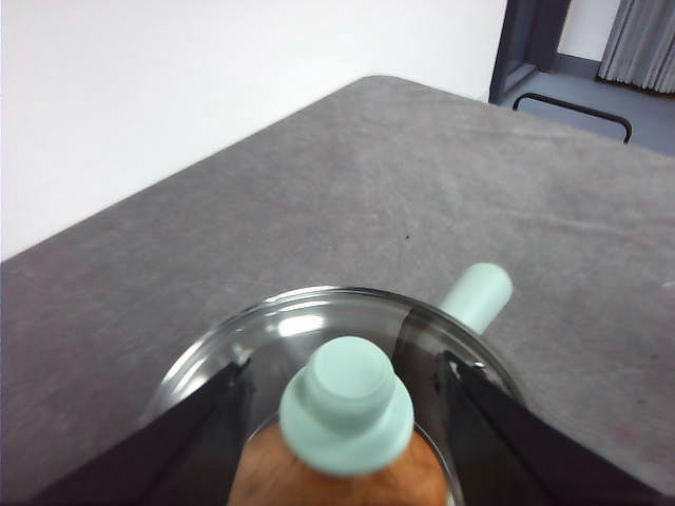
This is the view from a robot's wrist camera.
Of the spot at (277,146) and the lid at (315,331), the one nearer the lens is the lid at (315,331).
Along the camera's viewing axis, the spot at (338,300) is 24.6 cm out.
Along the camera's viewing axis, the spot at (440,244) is 50.1 cm out.
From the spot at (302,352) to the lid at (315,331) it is 1.4 cm.
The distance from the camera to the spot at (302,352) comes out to 25.1 cm.
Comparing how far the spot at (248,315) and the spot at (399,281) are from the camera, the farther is the spot at (399,281).
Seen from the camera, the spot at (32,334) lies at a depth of 39.6 cm.
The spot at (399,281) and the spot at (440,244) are 7.5 cm apart.
